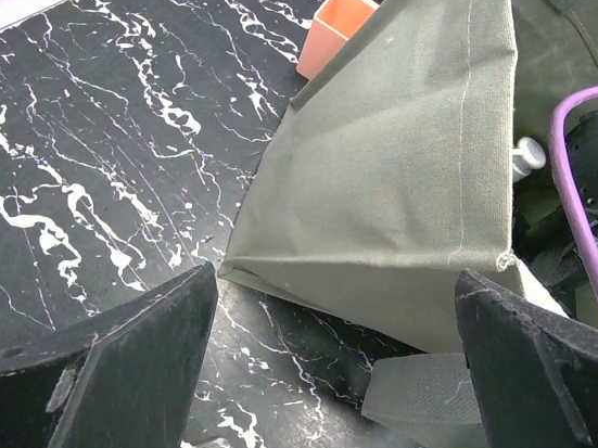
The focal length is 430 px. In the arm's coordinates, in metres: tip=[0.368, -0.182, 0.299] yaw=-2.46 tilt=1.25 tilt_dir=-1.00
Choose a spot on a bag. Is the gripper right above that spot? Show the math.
Bag: pixel (381, 193)
Going straight down, the gripper lands at: (237, 344)
Gap right in the picture ≈ 0.054 m
Gap up in the picture ≈ 0.072 m
Picture right, in the arm's axes = (cos(yaw), sin(yaw)) = (cos(-2.46), sin(-2.46)) = (-0.777, -0.630)
Picture up, in the arm's axes = (-sin(yaw), cos(yaw)) = (0.630, -0.777)
Move = gap right × picture right + gap up × picture up = 0.054 × (-0.777, -0.630) + 0.072 × (0.630, -0.777) = (0.003, -0.090) m
Target = tip + move = (0.368, -0.182) + (0.003, -0.090) = (0.371, -0.272) m
Length of the move = √(0.003² + (-0.090)²) = 0.090 m
Lined up (within 0.02 m)? 0.090 ≥ 0.02, so no
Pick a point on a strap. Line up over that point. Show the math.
Strap: pixel (419, 395)
Going straight down, the gripper lands at: (237, 344)
Gap right in the picture ≈ 0.096 m
Gap up in the picture ≈ -0.040 m
Picture right, in the arm's axes = (cos(yaw), sin(yaw)) = (cos(-2.46), sin(-2.46)) = (-0.777, -0.630)
Picture up, in the arm's axes = (-sin(yaw), cos(yaw)) = (0.630, -0.777)
Move = gap right × picture right + gap up × picture up = 0.096 × (-0.777, -0.630) + (-0.040) × (0.630, -0.777) = (-0.100, -0.029) m
Target = tip + move = (0.368, -0.182) + (-0.100, -0.029) = (0.268, -0.211) m
Length of the move = √((-0.100)² + (-0.029)²) = 0.104 m
Lined up to begin with (within 0.02 m)? 0.104 ≥ 0.02, so no
